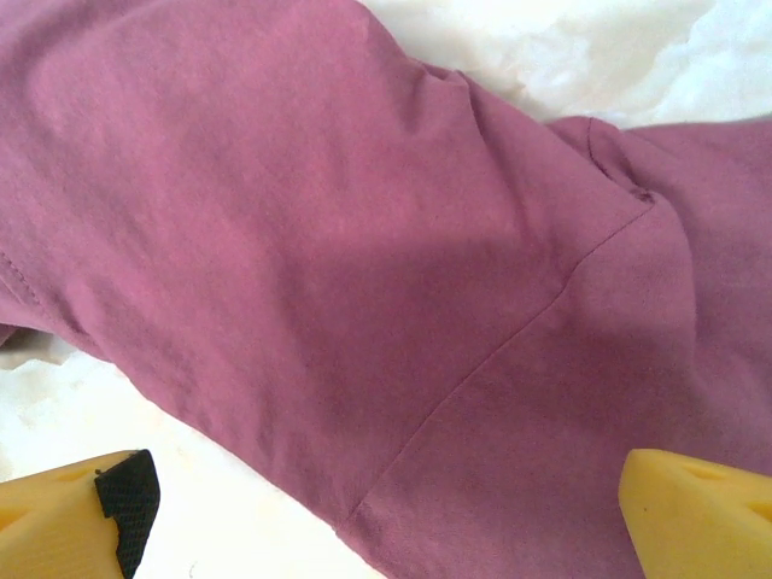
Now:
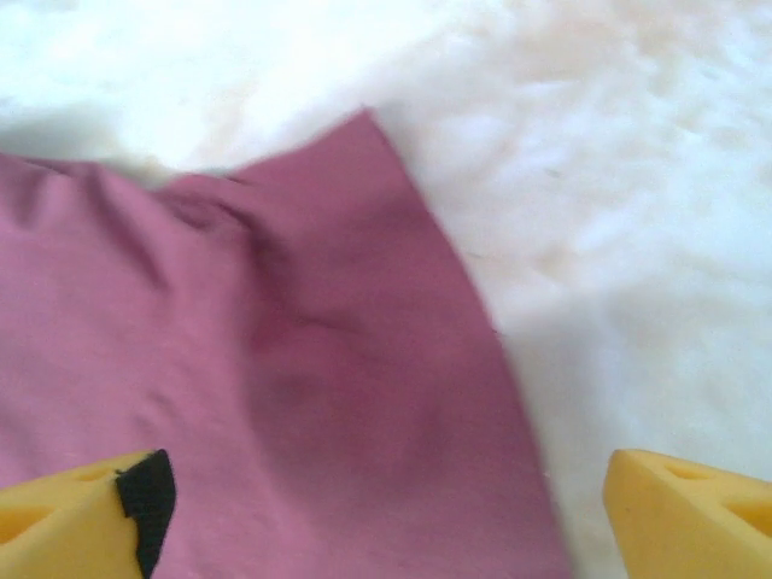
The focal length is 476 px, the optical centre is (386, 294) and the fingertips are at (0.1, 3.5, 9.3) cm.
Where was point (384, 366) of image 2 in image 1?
out of view
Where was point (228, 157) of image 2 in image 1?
[624, 109]
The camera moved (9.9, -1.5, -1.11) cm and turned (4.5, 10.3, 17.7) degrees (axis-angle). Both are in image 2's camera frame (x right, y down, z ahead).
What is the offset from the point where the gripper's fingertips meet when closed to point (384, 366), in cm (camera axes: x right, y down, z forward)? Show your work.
In image 1: out of view, so can't triangulate
Estimated depth ≈ 15.4 cm
Right of the camera = (x - centre x) · depth / focal length = (384 - 386) · 15.4 / 476 = -0.1 cm
Down from the camera = (y - centre y) · depth / focal length = (366 - 294) · 15.4 / 476 = 2.3 cm
Offset = (right, down, depth) - fingertips = (-0.1, 2.3, 15.4) - (0.1, 3.5, 9.3) = (-0.2, -1.2, 6.1) cm
Is that point where the fingertips would close? no
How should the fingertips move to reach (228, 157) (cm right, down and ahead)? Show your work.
In image 1: (624, 109)
Lens distortion: small
Without the rotation = (624, 109) rotated by (-4.5, -10.3, -17.7) degrees = (466, 115)
Disparity in x = 466 - 228 = 238 px
Pixels from centre = 466 - 386 = 80 px
Depth = (focal length · move right - pixels from centre · move ahead) / disparity = (476 · 9.9 - 80 · (-1.11)) / 238 = (4712.4 - (-88.8)) / 238 = 4801.2 / 238 = 20.2 cm
Right of the camera = (x - centre x) · depth / focal length = (228 - 386) · 20.2 / 476 = -6.7 cm
Down from the camera = (y - centre y) · depth / focal length = (157 - 294) · 20.2 / 476 = -5.8 cm
Offset = (right, down, depth) - fingertips = (-6.7, -5.8, 20.2) - (0.1, 3.5, 9.3) = (-6.8, -9.3, 10.9) cm
Is that point where the fingertips would close? no
